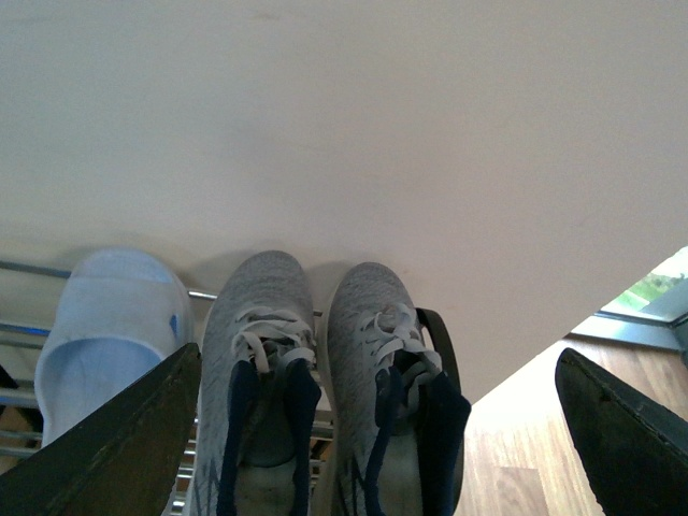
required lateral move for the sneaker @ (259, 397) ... Left.
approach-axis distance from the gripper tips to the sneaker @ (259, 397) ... 9.9 centimetres.
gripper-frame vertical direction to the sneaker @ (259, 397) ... Down.
